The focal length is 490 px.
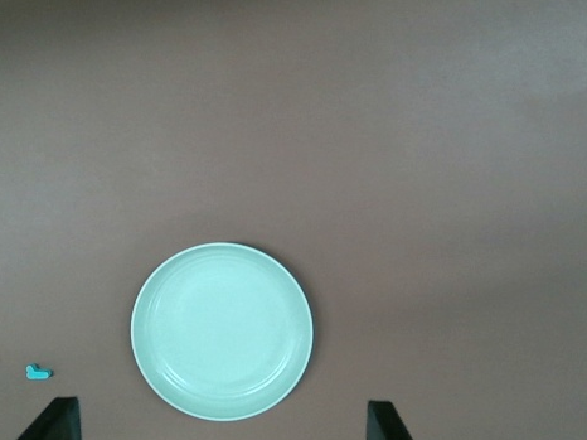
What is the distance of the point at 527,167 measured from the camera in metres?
0.551

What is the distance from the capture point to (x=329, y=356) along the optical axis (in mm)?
553

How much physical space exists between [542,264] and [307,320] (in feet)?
0.881

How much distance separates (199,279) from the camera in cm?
53.8

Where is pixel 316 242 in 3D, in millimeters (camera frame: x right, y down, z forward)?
(25, 26, 546)

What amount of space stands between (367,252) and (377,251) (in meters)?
0.011

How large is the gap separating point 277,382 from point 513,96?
40.6 cm

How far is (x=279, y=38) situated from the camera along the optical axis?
533 mm

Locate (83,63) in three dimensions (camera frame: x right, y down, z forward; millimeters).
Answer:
(-232, -173, 526)

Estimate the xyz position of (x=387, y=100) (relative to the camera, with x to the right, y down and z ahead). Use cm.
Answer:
(10.1, -13.0, 54.1)

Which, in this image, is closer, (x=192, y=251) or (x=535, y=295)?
(x=192, y=251)

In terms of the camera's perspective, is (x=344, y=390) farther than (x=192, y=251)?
Yes

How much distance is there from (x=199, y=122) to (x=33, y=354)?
0.330 metres

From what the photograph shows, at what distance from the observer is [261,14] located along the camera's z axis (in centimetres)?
53.1

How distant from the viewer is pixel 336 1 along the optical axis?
0.534 meters

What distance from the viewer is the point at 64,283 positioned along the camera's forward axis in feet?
1.762

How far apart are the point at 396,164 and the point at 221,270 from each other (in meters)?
0.225

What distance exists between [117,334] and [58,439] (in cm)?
44.3

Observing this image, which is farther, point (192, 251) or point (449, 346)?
point (449, 346)

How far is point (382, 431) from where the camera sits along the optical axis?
5.06 inches

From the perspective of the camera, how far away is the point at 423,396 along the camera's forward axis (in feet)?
1.835
